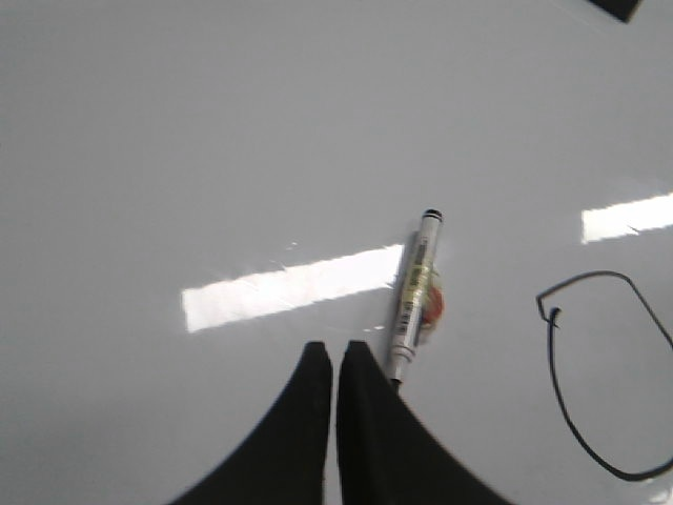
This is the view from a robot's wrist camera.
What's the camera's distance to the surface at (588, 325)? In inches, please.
around 15.1 inches
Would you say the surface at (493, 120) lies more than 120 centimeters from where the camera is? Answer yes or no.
no
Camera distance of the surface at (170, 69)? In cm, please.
around 40.1 centimeters
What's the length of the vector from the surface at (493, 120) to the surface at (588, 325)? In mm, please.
around 197 millimeters
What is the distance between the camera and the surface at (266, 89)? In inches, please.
around 16.4 inches
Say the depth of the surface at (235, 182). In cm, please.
around 36.5 centimeters
